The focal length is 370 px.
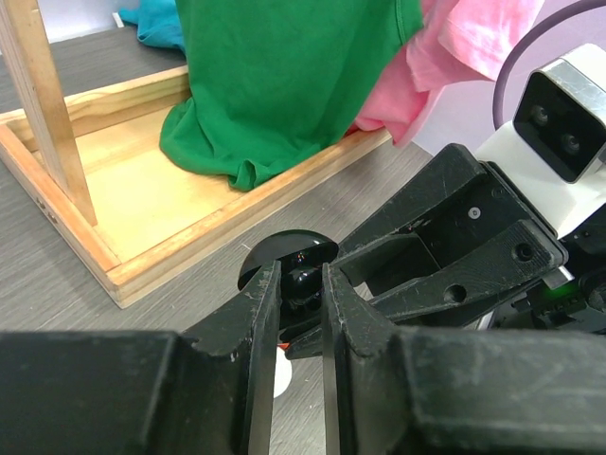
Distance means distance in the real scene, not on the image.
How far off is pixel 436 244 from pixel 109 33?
2.065 feet

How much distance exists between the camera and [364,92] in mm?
409

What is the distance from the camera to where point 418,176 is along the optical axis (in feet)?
0.600

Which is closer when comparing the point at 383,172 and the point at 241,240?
the point at 241,240

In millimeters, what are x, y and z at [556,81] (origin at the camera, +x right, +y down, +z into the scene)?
(98, -57, 142)

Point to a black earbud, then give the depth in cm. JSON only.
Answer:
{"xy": [304, 283], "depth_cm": 16.0}

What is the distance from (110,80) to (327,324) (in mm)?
555

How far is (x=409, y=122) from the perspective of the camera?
462 mm

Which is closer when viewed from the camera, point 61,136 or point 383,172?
point 61,136

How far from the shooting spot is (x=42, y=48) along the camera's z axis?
0.758 feet

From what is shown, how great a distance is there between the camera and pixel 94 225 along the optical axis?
0.380 meters

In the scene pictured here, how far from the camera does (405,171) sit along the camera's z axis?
590mm

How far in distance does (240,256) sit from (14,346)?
1.259ft

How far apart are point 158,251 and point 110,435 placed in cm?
32.4

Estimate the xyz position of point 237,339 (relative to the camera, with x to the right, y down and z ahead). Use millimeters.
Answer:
(-13, 22, 74)

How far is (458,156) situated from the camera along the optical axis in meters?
0.174

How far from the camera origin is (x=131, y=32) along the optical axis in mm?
602

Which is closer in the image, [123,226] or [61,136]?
[61,136]
